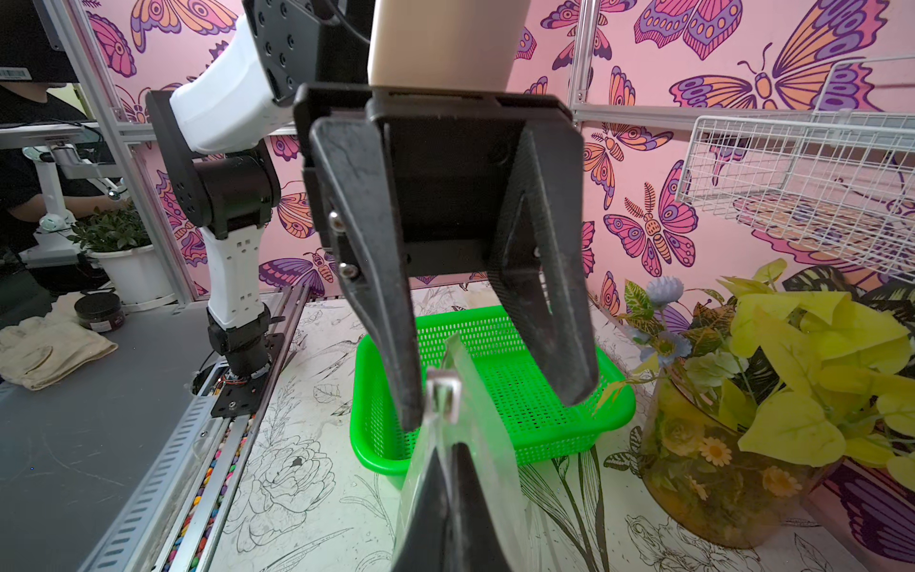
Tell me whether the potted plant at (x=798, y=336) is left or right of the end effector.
right
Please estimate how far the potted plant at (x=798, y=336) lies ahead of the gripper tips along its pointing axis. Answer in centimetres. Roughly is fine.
14
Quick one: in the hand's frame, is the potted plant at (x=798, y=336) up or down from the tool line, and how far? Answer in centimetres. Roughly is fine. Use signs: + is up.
-6
